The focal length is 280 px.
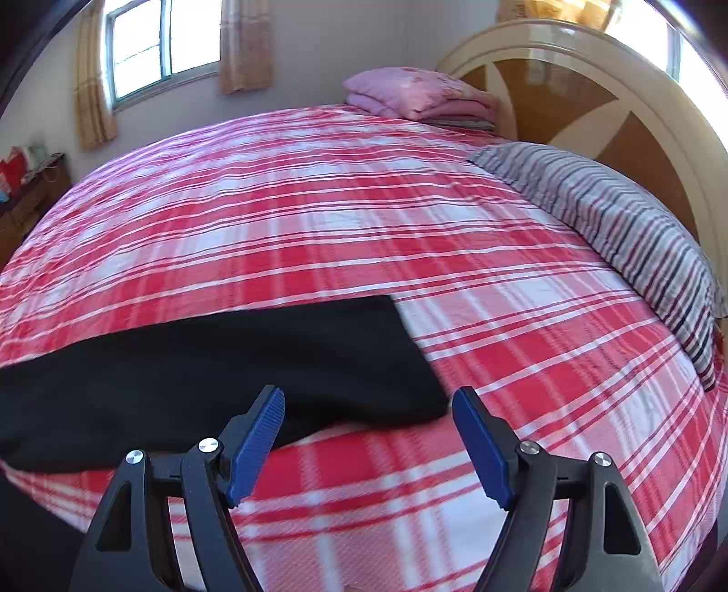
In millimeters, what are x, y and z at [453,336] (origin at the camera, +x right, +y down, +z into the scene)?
(69, 18, 214)

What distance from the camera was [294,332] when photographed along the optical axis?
8.09 inches

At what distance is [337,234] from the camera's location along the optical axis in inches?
12.18

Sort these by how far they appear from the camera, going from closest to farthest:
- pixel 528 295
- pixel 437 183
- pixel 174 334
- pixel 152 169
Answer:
pixel 174 334 → pixel 528 295 → pixel 437 183 → pixel 152 169

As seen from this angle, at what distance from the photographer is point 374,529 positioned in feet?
0.36

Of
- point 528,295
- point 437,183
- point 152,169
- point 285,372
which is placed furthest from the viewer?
point 152,169

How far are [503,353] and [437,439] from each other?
9.2 cm

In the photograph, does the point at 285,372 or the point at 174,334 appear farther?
the point at 174,334

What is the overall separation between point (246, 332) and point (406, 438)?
0.14m

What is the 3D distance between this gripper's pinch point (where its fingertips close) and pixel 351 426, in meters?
0.04

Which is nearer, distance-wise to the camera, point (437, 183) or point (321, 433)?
point (321, 433)

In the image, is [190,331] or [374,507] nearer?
[374,507]

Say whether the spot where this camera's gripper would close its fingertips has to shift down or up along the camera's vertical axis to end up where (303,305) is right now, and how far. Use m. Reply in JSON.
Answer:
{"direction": "up", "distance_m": 0.043}

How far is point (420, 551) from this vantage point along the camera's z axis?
101 millimetres

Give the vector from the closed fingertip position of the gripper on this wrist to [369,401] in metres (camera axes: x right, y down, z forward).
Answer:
(0.000, 0.015, 0.028)

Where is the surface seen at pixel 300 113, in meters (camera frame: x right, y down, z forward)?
(-0.258, -0.781, 0.865)

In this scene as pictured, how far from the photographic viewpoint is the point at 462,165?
49.3cm

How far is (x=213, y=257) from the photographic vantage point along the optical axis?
0.905 ft

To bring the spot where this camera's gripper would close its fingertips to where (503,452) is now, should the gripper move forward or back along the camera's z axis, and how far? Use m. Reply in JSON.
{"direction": "back", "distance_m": 0.063}

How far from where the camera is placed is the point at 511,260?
292 millimetres

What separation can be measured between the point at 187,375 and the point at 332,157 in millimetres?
464

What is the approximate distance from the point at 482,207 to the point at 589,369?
0.944 feet

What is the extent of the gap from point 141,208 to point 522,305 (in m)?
0.61

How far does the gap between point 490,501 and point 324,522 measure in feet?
0.29

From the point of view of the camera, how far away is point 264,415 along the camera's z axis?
0.09m

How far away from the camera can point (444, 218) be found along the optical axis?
34.6 centimetres

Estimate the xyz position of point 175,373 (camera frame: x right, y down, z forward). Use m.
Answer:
(-0.150, 0.047, 0.178)
